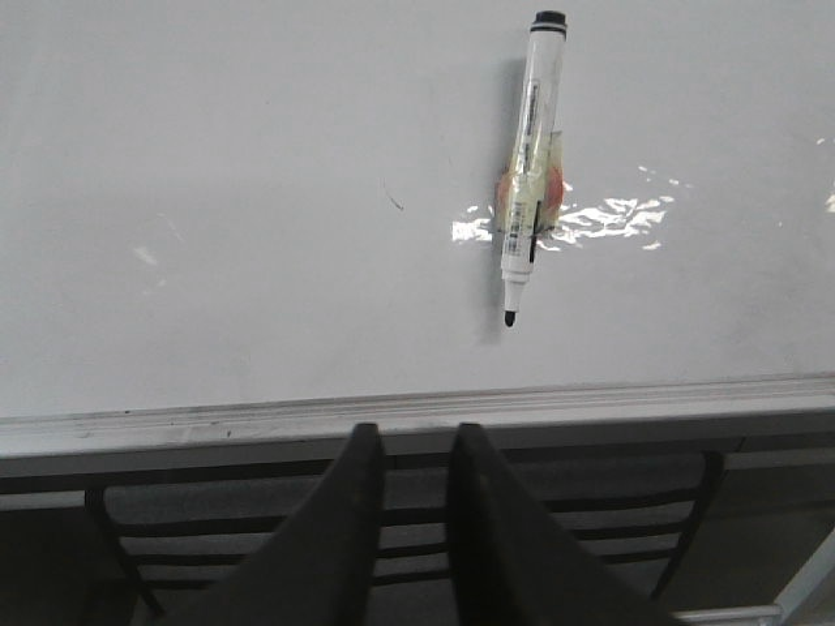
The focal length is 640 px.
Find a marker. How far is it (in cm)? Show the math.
Location: (538, 111)
Opposite edges: (511, 166), (547, 171)
Size in pixels = sqrt((547 - 511)^2 + (171 - 166)^2) = 36 px
True size: about 1.6 cm
Distance from the camera = focal length * true size / size in pixels = 640 * 1.6 / 36 = 28.4 cm
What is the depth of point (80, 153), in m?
0.298
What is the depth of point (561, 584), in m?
0.069
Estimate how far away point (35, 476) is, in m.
0.328
